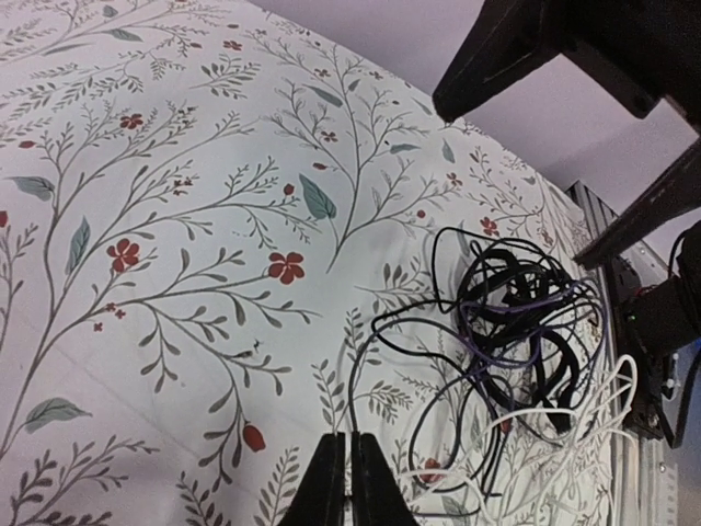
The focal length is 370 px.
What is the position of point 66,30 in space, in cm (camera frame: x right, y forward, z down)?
(-22.3, 19.9, -18.0)

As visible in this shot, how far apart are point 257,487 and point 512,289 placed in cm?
16.7

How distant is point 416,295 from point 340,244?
0.049 meters

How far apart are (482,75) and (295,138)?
14.0cm

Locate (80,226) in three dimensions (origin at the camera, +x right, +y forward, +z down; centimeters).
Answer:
(-12.1, 13.9, -1.4)

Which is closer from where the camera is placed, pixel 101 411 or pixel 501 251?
pixel 101 411

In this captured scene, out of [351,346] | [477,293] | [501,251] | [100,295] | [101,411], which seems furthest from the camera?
[501,251]

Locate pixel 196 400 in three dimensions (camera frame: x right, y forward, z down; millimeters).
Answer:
(-57, 126, 54)

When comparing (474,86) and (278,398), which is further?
(278,398)

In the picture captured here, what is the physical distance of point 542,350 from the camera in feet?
0.708

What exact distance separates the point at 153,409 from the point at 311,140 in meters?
0.180

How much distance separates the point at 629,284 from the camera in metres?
0.316

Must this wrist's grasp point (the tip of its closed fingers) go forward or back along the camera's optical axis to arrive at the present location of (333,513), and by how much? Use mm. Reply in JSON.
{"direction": "back", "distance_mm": 35}

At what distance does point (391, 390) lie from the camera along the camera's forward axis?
0.530 feet

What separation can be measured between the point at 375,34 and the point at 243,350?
369mm

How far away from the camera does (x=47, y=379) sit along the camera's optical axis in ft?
0.338

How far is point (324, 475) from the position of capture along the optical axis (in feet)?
0.231

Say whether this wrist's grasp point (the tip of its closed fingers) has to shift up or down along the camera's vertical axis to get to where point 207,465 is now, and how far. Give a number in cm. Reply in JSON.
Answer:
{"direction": "down", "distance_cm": 2.3}

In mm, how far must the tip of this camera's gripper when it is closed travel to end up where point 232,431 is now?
55

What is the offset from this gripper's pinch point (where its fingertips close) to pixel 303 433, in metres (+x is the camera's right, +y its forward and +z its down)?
(-0.017, 0.042, 0.018)

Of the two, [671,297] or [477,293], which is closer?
[477,293]

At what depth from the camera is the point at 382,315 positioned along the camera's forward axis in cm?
17.9

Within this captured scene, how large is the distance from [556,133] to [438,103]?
1.184 feet

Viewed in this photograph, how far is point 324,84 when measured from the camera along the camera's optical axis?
0.909ft

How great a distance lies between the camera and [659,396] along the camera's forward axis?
0.791 ft

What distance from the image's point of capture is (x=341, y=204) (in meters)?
0.211

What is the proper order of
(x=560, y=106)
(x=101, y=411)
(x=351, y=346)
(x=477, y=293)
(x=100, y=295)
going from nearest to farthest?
(x=101, y=411) < (x=100, y=295) < (x=351, y=346) < (x=477, y=293) < (x=560, y=106)
